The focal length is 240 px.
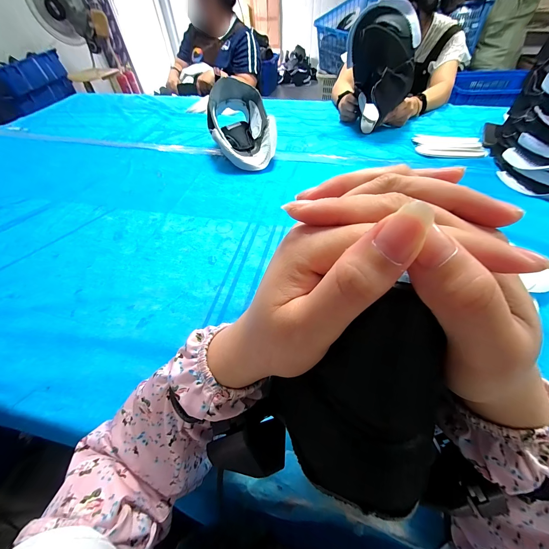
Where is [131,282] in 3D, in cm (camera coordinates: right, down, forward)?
(-25.9, 1.5, 44.0)

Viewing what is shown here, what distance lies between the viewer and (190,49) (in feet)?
4.413

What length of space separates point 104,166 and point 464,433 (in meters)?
0.929

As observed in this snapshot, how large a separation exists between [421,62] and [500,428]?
1284 mm

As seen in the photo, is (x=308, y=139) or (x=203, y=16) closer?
(x=308, y=139)

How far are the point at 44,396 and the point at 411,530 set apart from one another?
461 millimetres

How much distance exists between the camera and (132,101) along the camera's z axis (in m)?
1.052

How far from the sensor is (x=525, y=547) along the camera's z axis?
0.506 ft

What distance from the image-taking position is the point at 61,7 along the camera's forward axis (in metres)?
1.734

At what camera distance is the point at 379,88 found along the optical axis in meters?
0.654

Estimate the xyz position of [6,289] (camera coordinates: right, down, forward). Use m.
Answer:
(-0.504, 0.028, 0.457)

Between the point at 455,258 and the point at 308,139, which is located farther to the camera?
the point at 308,139

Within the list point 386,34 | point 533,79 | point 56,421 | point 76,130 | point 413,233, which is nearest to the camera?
point 413,233

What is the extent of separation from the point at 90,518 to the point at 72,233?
561mm

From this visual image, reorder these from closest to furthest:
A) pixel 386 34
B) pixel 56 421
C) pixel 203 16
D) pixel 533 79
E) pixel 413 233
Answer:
pixel 413 233 → pixel 56 421 → pixel 533 79 → pixel 386 34 → pixel 203 16

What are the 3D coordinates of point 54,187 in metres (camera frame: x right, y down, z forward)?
(-0.600, -0.237, 0.663)

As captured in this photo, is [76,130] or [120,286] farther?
[76,130]

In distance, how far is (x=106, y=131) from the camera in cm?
90.0

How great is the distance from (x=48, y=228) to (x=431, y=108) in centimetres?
116.9

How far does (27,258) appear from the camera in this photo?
1.657ft

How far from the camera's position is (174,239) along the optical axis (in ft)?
1.656

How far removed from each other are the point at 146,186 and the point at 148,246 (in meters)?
0.237

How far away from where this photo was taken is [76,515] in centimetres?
17.1
